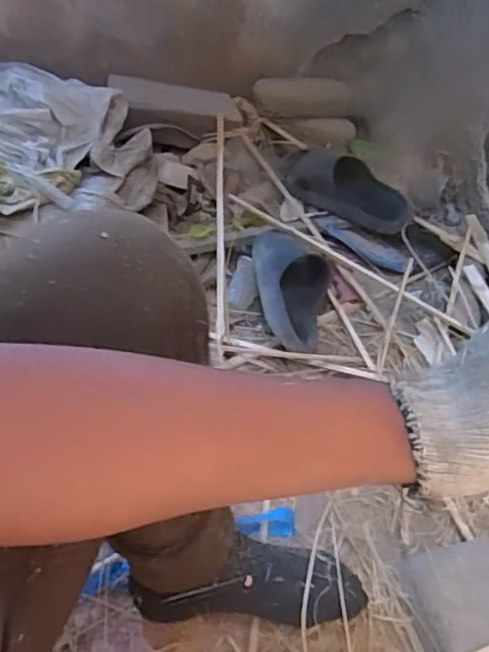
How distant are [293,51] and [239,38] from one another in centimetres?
11.8

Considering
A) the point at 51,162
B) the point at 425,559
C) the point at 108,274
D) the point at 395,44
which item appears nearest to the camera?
the point at 108,274

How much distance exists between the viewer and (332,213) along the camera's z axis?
1.097m

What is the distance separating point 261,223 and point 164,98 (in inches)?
15.57

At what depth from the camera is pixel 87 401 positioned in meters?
0.250

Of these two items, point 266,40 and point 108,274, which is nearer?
point 108,274

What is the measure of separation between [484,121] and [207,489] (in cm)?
100.2

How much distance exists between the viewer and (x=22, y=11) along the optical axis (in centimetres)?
112.9

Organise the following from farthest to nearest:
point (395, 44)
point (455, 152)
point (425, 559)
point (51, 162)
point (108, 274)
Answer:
point (395, 44) > point (455, 152) > point (51, 162) > point (425, 559) > point (108, 274)

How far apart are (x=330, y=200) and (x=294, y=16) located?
427 millimetres

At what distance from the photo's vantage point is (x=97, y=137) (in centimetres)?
106.1

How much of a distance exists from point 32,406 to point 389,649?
1.813ft

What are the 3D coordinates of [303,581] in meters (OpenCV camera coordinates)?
(0.061, 0.261, 0.620)

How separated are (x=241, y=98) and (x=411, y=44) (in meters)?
0.378

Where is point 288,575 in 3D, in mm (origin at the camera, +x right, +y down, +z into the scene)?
(46, 255, 621)

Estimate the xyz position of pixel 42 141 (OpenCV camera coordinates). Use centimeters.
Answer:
(-34.2, -31.6, 101.8)

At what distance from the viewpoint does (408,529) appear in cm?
72.6

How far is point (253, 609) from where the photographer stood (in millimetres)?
618

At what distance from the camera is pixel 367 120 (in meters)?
1.306

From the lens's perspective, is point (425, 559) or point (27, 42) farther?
point (27, 42)

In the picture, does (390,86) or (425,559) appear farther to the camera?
(390,86)

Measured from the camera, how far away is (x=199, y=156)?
1.199 metres

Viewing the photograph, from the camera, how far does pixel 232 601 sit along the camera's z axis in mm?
617
